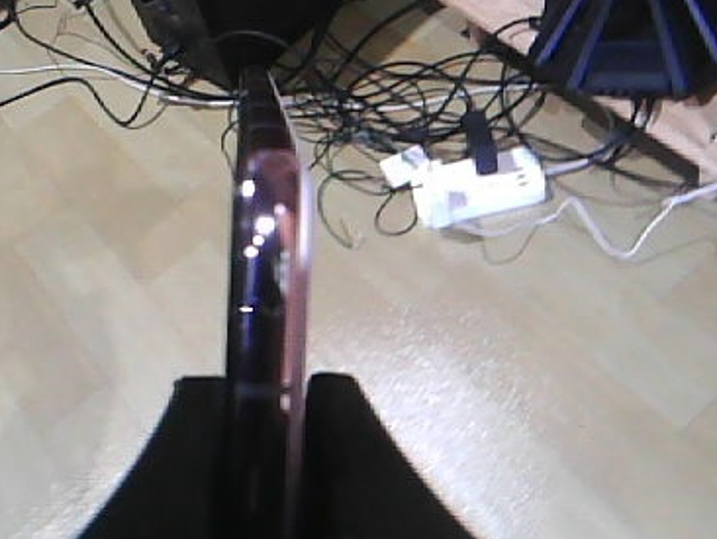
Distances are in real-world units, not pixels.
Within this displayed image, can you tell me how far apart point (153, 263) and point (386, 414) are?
45.5 centimetres

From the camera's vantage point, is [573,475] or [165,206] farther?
[165,206]

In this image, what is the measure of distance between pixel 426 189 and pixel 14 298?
66.3cm

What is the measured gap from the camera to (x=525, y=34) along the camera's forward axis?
143.6cm

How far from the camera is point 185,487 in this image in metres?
0.09

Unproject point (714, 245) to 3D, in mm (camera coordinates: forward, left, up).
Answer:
(1319, -458, 32)

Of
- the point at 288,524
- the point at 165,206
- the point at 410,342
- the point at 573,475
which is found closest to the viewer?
the point at 288,524

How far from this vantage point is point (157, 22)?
1.67 meters

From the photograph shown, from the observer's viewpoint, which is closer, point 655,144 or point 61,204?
point 655,144

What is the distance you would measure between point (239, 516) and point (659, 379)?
3.929 feet

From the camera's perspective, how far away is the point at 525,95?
1516 mm

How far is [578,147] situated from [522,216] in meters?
0.14

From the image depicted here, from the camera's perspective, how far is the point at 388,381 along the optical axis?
4.244ft

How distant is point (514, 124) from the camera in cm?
148.0

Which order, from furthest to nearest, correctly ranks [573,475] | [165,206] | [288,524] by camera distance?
[165,206], [573,475], [288,524]

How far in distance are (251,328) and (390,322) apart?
4.089 ft

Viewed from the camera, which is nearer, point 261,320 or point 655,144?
point 261,320

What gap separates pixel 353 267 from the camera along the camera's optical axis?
1406 millimetres

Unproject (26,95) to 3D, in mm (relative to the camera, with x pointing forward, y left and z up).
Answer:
(1779, 627, 329)

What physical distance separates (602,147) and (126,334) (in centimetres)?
74.0

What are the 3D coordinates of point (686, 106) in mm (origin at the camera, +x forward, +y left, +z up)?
(1298, -421, 212)

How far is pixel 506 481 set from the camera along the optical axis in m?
1.19

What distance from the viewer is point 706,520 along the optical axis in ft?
3.71
